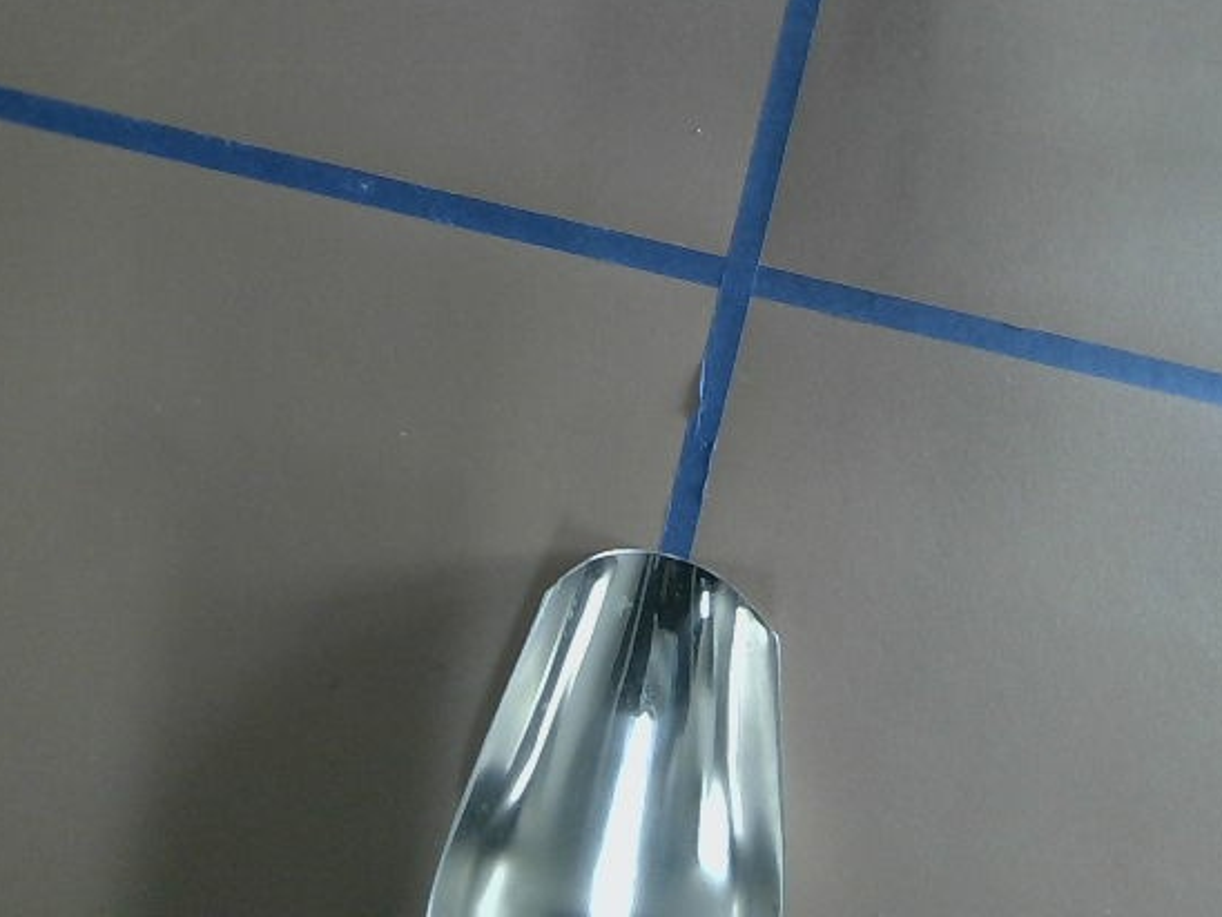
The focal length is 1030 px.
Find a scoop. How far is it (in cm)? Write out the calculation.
Position in the image: (625, 782)
Opposite edges: (489, 732), (779, 732)
Size in the image = 779 − 489 = 290 px
Actual size ≈ 8.7 cm
Distance = focal length × actual size / size in the image = 1030 × 8.7 / 290 = 30.9 cm
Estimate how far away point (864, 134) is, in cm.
32.3
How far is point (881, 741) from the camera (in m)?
0.323
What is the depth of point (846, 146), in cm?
32.2
